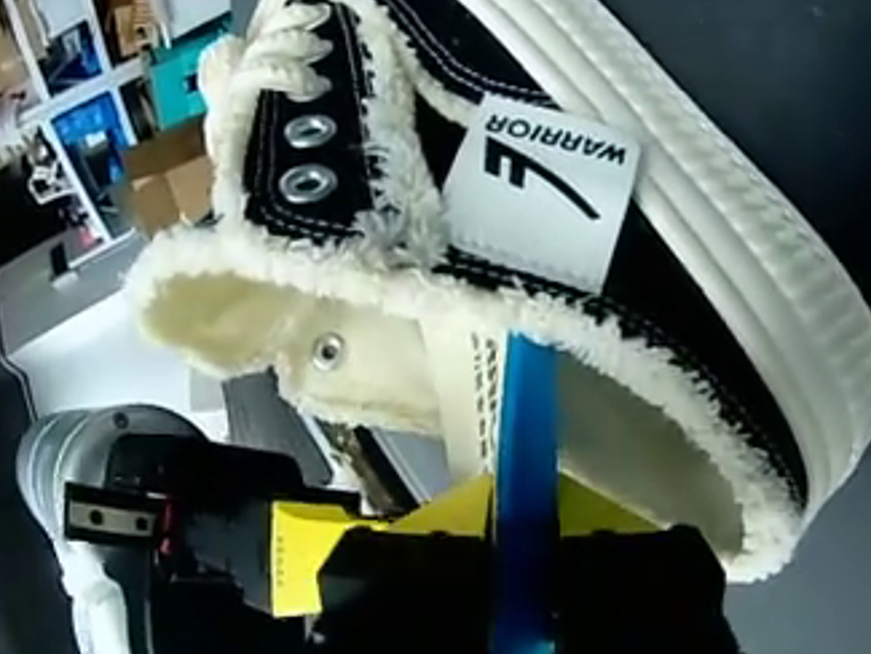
What does the white side tag measure across? Round it. Tell me briefly. Around 3 centimetres across.
Give me the range from the camera to the shoe seen at x=435, y=113. Round it. Tell me briefly. Close to 12 centimetres.
Estimate how far from the lens the white rubber sole is. Round it. Tell me briefly. 10 centimetres, roughly.
In this image, which is closer: the white side tag or the shoebox seen at x=167, y=167? Tell me briefly. Going with the white side tag.
